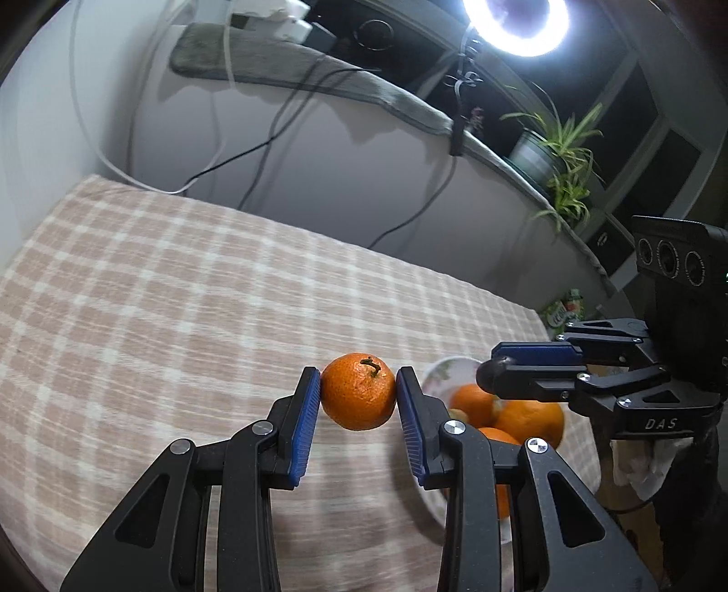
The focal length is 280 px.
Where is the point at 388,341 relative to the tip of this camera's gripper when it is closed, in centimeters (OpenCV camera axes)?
(2.9, 0.3, 13.5)

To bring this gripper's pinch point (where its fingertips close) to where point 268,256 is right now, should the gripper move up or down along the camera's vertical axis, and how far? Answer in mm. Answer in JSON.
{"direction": "up", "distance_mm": 79}

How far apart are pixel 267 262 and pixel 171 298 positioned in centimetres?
9.8

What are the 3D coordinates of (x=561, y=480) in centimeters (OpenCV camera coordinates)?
(5.5, 4.8, 4.9)

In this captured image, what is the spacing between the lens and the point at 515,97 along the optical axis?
0.450 m

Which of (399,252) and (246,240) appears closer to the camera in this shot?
(246,240)

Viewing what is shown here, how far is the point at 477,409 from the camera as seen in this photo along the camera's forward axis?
0.210 m

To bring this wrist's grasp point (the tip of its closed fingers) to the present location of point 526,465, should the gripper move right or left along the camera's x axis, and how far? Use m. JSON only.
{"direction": "right", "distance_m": 0.047}

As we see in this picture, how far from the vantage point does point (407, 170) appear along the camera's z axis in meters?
0.424

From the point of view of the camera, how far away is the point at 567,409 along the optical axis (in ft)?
1.142

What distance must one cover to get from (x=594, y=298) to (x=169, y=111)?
4.706ft

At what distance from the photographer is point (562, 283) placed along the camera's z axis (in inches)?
29.00

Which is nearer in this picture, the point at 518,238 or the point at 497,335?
the point at 497,335

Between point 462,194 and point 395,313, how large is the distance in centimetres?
31.6

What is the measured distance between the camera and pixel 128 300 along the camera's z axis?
156mm

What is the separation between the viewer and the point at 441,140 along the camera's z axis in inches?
15.10

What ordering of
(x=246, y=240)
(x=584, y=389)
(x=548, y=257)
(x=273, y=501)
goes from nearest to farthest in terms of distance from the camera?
1. (x=584, y=389)
2. (x=273, y=501)
3. (x=246, y=240)
4. (x=548, y=257)

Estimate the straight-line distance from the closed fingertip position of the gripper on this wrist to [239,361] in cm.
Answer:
9.8

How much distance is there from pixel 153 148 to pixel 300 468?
0.483 m

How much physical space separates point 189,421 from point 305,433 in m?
0.103

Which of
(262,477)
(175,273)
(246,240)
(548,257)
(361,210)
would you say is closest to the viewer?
(262,477)

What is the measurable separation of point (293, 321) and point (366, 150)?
1.005 ft

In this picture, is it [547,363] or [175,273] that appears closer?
[547,363]

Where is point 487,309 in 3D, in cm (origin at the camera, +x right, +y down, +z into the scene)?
(20.6, 1.1, 41.4)

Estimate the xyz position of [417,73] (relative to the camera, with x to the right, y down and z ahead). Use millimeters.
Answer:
(107, -417, 373)

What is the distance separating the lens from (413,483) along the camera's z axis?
176 millimetres

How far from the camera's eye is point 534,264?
650 mm
